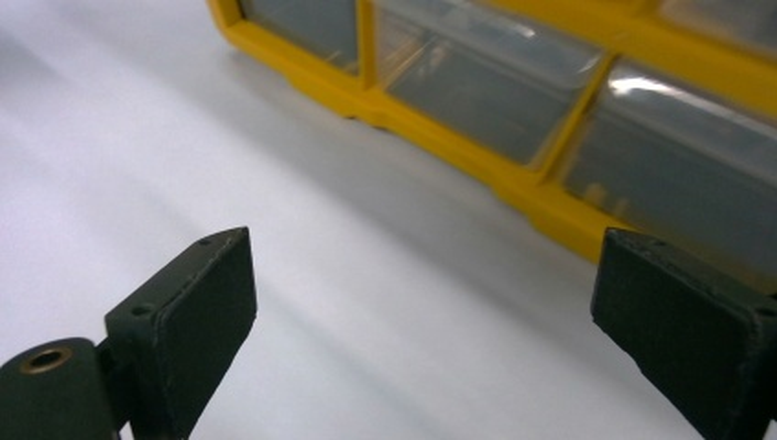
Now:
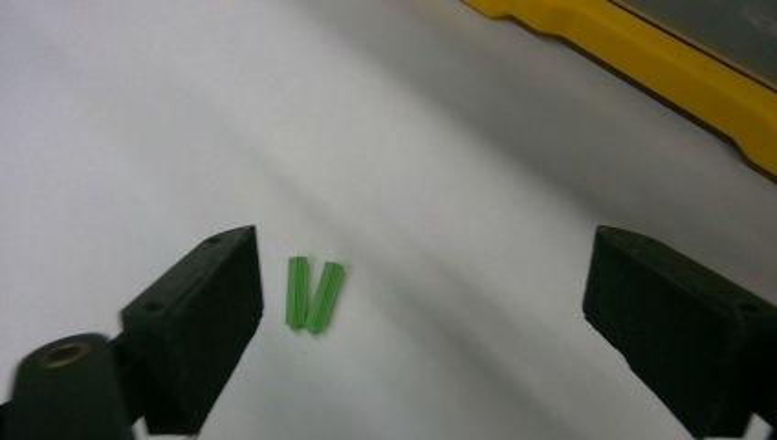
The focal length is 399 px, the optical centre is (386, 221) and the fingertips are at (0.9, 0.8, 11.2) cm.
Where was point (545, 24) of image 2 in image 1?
[375, 122]
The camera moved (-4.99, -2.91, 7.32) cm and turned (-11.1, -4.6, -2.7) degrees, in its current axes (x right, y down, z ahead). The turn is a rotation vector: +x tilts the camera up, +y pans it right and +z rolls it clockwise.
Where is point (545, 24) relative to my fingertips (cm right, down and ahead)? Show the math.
In image 1: (375, 122)
Lens distortion: small
Without the rotation = (375, 122) rotated by (11.1, 4.6, 2.7) degrees = (414, 35)
Shift in x = 414 - 545 = -131 px
Pixels from centre = 414 - 386 = 28 px
Depth = (focal length · move right - pixels from centre · move ahead) / shift = (399 · (-4.99) - 28 · 7.32) / (-131) = (-1991.01 - 204.96) / (-131) = -2195.97 / (-131) = 16.8 cm
Right of the camera = (x - centre x) · depth / focal length = (545 - 386) · 16.8 / 399 = 6.7 cm
Down from the camera = (y - centre y) · depth / focal length = (24 - 221) · 16.8 / 399 = -8.3 cm
From the fingertips = (right, down, depth) - fingertips = (6.7, -8.3, 16.8) - (0.9, 0.8, 11.2) = (5.8, -9.1, 5.6) cm
Would closing now pinch that exact spot? no
